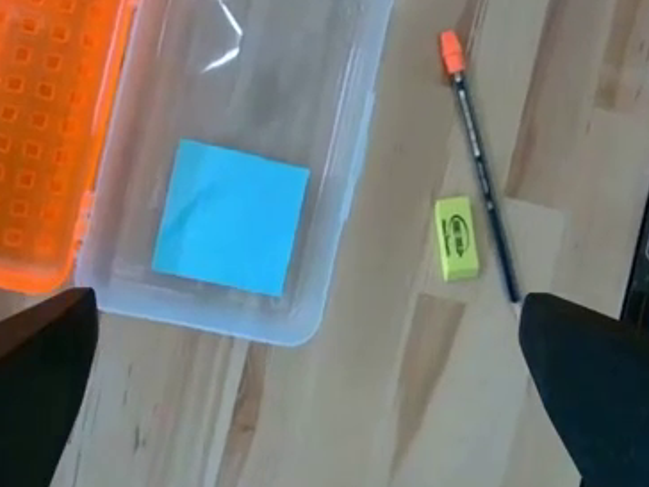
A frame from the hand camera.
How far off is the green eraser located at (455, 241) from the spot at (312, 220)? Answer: My estimate is 0.088 m.
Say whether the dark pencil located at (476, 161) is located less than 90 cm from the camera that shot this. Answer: yes
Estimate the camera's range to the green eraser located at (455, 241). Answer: Somewhere near 0.358 m.
